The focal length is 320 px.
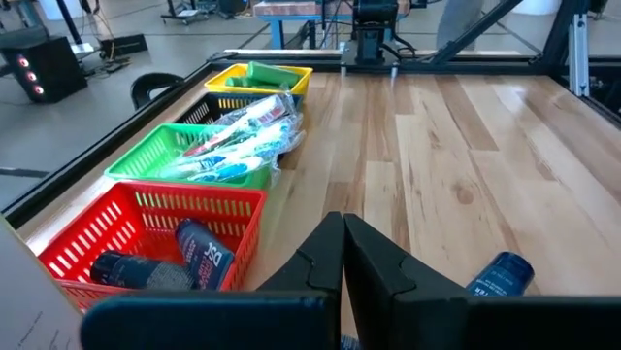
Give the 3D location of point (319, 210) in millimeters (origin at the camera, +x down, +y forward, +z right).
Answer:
(35, 343, 8)

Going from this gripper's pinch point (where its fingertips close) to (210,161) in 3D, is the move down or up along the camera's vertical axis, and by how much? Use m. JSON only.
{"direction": "up", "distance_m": 0.036}

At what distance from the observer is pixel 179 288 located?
244 mm

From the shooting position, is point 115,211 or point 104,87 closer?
point 115,211

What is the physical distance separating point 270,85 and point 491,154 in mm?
350

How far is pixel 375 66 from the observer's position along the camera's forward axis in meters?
0.677

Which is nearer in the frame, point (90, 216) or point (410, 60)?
point (90, 216)

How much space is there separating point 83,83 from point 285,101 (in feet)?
13.155

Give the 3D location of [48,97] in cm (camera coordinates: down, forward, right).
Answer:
(-77.3, 299.3, -254.3)

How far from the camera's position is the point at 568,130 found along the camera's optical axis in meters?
0.458

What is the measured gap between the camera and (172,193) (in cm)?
29.2

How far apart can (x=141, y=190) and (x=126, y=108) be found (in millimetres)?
3055

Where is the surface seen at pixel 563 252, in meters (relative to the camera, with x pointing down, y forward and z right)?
(0.067, 0.283, 0.228)

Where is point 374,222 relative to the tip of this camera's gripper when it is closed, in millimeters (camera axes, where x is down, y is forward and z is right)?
(26, 217, 53)

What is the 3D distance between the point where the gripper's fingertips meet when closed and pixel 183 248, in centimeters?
19.9

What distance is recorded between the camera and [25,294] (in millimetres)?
141

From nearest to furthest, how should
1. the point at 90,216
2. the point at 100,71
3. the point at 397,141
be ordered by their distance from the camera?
1. the point at 90,216
2. the point at 397,141
3. the point at 100,71

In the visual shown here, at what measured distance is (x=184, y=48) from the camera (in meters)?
4.101

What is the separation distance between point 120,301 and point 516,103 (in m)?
0.647

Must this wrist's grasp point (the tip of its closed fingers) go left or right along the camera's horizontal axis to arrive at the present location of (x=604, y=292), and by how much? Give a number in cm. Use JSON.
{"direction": "right", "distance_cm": 22.4}

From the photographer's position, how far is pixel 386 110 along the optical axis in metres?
0.542

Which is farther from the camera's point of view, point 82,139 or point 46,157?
point 82,139

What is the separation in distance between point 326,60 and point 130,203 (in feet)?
1.815

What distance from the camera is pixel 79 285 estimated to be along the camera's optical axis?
0.210 m

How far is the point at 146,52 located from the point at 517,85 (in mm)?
4554

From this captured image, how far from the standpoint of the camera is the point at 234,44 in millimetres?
4118

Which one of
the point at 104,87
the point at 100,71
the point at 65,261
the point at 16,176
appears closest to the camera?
the point at 65,261
